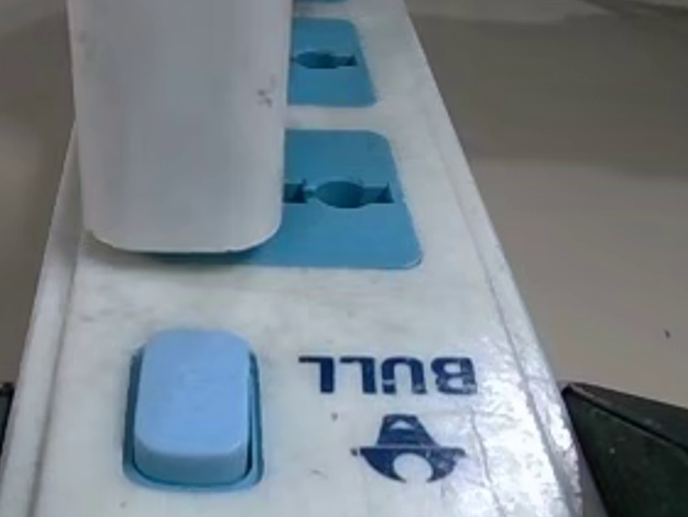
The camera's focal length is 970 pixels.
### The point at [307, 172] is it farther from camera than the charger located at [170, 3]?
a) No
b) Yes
b

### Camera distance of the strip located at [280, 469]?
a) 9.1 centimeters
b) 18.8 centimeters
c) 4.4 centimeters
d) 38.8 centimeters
a

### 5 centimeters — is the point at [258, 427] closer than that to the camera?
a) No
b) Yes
a

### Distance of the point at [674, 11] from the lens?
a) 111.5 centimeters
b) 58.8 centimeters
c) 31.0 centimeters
c

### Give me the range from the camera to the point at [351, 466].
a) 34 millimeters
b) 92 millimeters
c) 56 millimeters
b

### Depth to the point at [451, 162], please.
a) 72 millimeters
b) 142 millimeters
b

